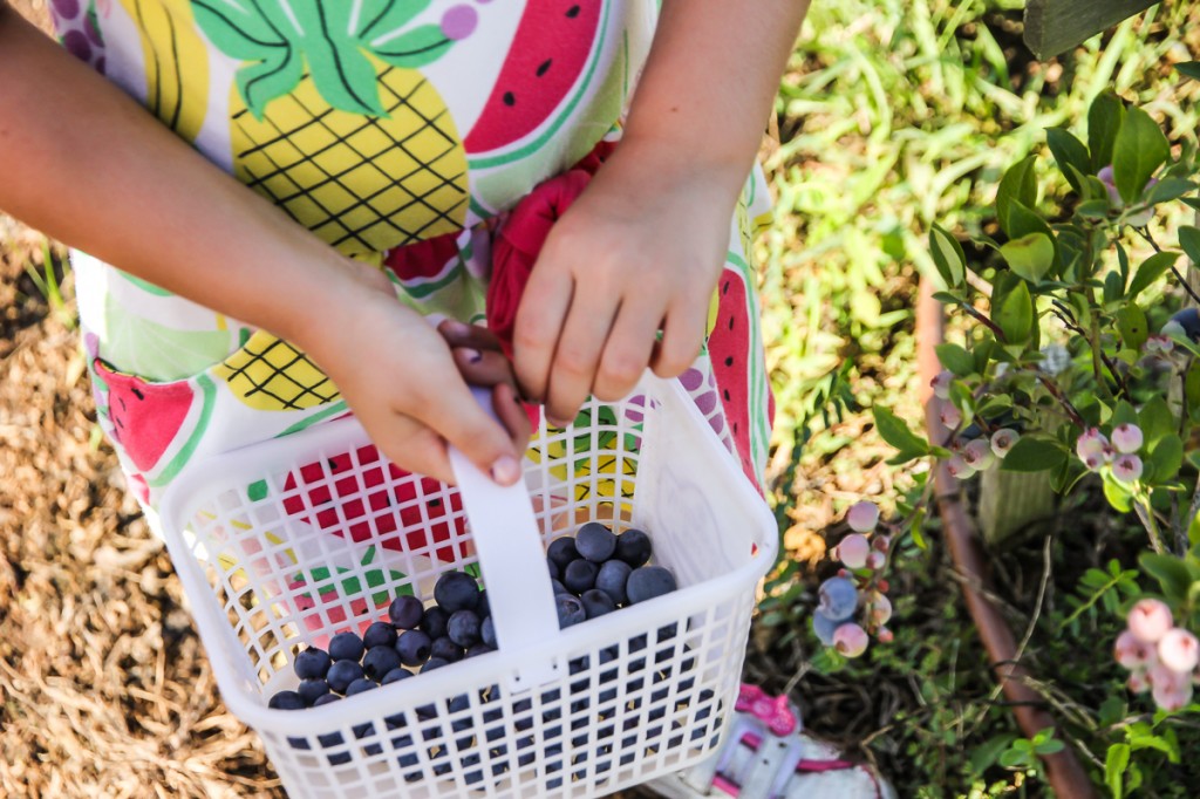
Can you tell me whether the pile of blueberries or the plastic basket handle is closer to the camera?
the plastic basket handle

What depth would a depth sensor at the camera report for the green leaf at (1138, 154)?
approx. 516 millimetres

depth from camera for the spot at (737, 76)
approx. 591 millimetres

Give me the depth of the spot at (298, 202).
approx. 596 millimetres

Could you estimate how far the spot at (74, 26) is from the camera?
approx. 573 millimetres

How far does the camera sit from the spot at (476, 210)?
approx. 622 millimetres

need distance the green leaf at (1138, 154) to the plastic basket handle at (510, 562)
approx. 220 millimetres

